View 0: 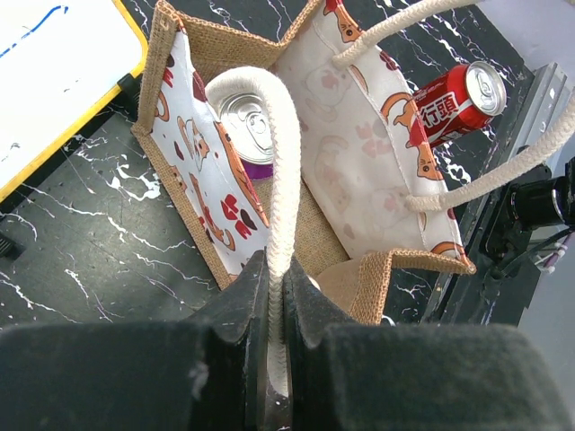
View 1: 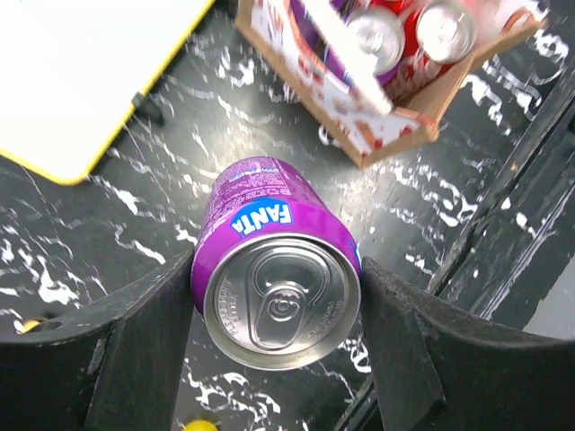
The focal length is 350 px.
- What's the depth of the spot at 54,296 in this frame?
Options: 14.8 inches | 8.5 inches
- 14.8 inches
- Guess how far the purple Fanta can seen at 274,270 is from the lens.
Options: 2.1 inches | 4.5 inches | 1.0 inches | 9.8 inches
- 4.5 inches
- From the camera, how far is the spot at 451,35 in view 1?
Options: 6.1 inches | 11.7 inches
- 11.7 inches
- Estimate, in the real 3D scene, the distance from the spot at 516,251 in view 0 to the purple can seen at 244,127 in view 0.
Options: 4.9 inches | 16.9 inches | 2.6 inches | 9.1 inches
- 16.9 inches
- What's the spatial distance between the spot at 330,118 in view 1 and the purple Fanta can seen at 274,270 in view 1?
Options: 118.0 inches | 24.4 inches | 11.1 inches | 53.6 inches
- 11.1 inches
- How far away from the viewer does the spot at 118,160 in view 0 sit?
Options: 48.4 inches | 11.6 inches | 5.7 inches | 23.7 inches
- 11.6 inches
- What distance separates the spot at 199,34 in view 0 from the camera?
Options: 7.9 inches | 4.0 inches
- 7.9 inches
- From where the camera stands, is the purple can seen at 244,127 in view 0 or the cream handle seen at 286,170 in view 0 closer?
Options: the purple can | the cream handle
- the cream handle
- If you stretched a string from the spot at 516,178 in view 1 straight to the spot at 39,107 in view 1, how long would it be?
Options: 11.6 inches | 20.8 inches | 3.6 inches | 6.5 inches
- 20.8 inches
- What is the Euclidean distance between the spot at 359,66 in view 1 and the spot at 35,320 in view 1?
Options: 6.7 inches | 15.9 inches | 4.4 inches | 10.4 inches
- 15.9 inches
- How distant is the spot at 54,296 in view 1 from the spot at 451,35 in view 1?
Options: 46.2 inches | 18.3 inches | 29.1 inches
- 18.3 inches
